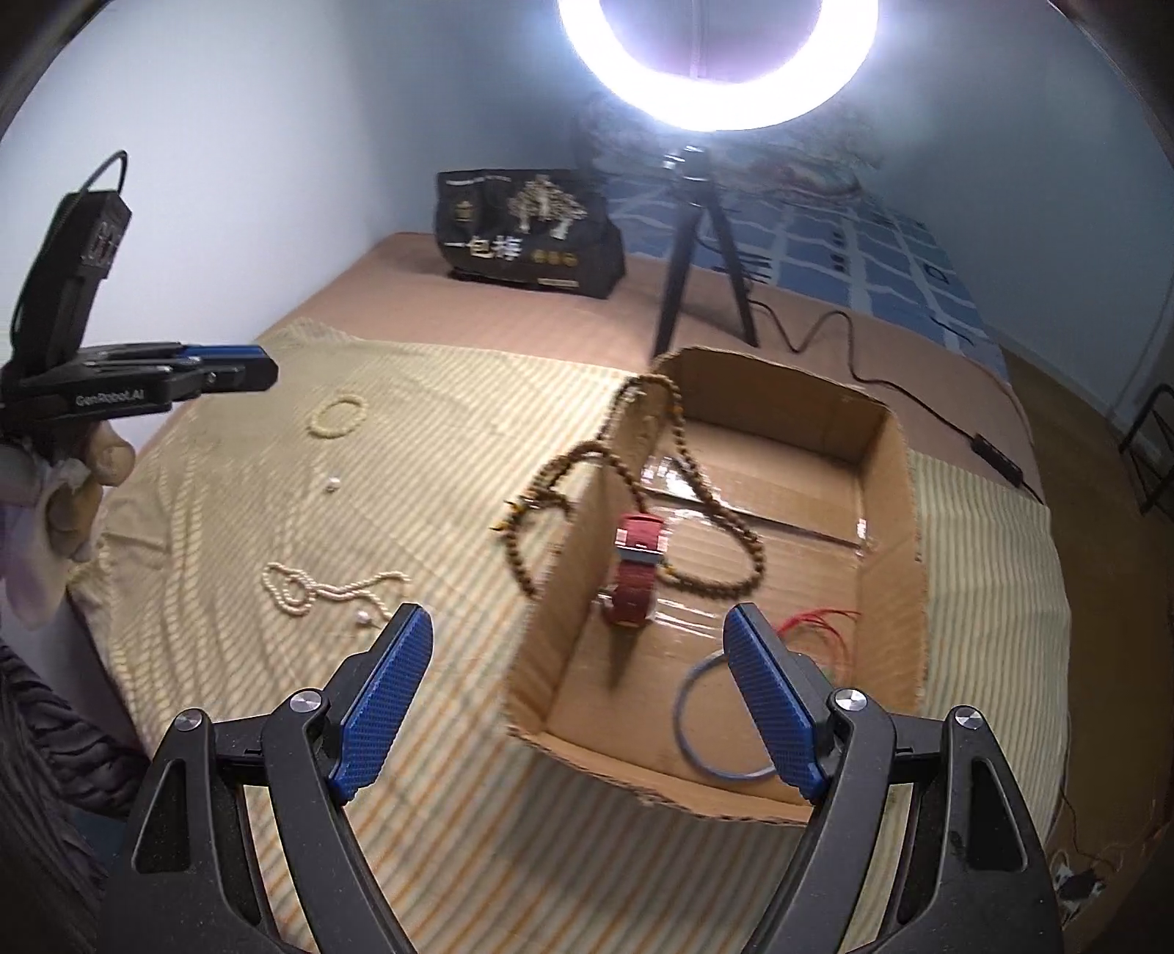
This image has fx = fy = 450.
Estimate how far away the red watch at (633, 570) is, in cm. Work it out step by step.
True size ~ 5.4 cm
Opposite edges: (623, 627), (644, 513)
Apparent size = sqrt((644 - 623)**2 + (627 - 513)**2) = 116 px
Distance = focal length * true size / apparent size = 450 * 5.4 / 116 = 20.9 cm
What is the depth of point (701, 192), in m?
0.302
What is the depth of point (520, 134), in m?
0.789
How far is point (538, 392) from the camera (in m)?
0.368
